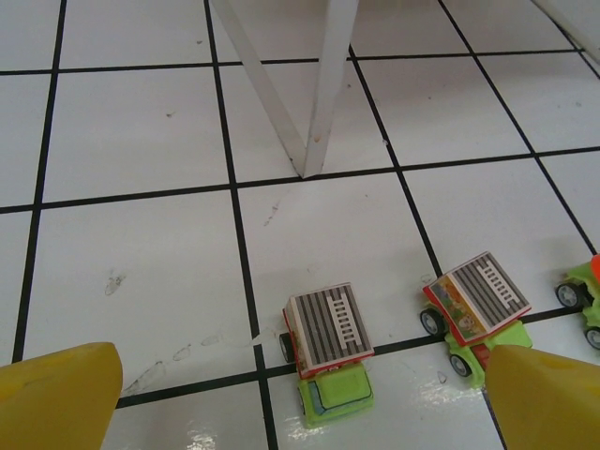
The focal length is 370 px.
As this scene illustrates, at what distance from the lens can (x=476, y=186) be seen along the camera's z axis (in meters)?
0.227

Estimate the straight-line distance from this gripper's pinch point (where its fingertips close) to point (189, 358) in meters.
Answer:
0.088

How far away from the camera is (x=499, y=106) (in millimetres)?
265

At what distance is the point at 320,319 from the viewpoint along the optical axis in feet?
0.461

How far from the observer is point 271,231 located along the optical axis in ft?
0.645

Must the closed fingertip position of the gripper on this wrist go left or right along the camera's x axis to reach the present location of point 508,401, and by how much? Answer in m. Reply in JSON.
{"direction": "right", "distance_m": 0.047}

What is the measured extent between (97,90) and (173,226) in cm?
11.0

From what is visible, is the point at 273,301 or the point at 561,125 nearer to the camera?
the point at 273,301

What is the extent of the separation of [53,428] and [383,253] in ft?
0.524

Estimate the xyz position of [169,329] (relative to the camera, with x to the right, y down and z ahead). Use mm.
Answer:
(-58, 46, 167)

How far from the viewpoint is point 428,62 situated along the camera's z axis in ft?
0.915

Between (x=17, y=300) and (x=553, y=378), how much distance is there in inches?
7.86

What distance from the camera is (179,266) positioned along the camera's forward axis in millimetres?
182

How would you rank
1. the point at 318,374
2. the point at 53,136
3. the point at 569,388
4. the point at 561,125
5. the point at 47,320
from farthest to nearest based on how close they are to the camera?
1. the point at 561,125
2. the point at 53,136
3. the point at 47,320
4. the point at 318,374
5. the point at 569,388

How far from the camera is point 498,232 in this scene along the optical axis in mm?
213

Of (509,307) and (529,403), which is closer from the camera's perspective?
(529,403)

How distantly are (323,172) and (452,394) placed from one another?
0.434 ft

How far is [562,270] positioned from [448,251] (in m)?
0.066

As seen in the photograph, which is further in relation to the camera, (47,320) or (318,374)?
(47,320)

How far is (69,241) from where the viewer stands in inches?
7.12

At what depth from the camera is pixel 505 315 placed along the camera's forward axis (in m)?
0.150

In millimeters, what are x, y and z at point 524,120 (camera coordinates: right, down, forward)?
(161, -76, 261)

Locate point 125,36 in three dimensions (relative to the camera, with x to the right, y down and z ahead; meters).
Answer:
(-0.120, -0.132, 0.254)

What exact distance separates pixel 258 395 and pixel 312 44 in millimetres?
238

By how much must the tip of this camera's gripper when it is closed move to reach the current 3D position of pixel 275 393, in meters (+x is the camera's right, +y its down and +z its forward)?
(-0.011, 0.038, 0.066)

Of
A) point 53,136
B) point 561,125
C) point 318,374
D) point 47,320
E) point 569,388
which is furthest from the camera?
point 561,125

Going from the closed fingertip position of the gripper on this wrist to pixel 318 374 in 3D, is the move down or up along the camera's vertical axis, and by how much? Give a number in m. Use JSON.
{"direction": "down", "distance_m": 0.022}
